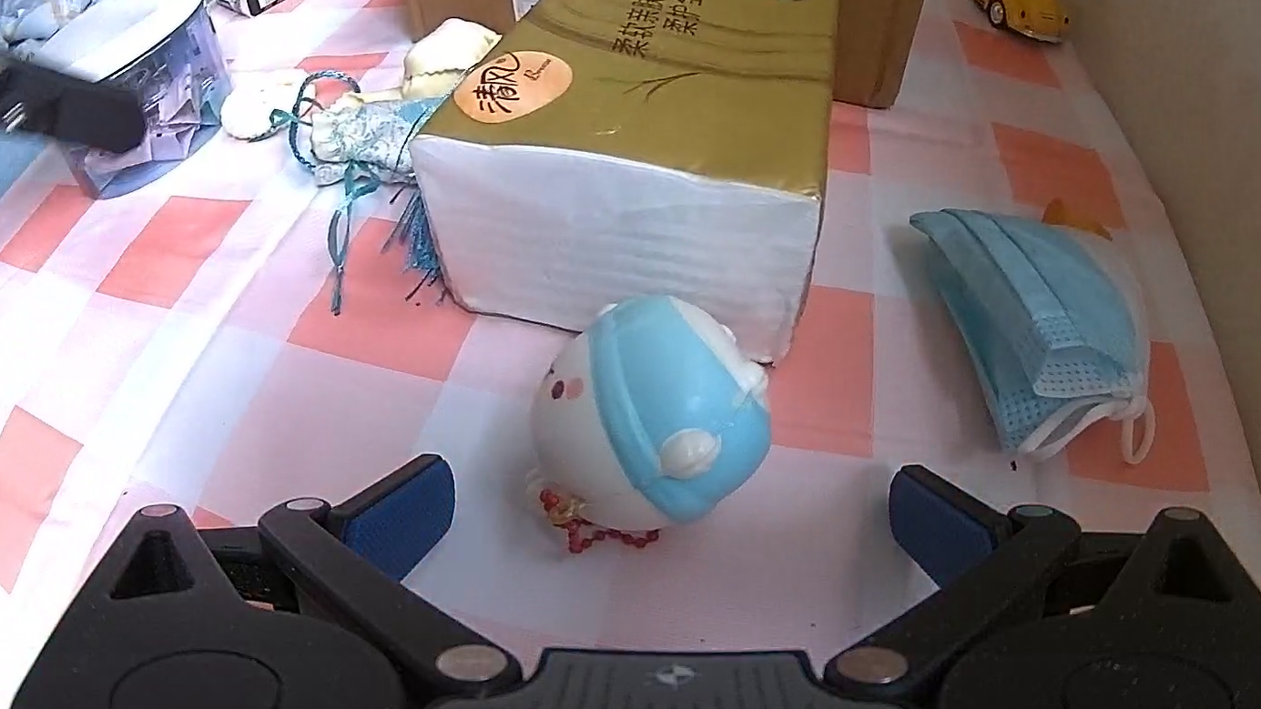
Nudge the plush toy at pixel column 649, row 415 a little leftward in the picture: are the blue face mask and the plush toy then further apart or closer together? Format: JSON
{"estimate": "further apart"}
If your gaze crosses the photo side to side and lands on the plush toy earlier than the blue face mask, which edge is it heading toward, right or left? Format: JSON
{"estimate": "right"}
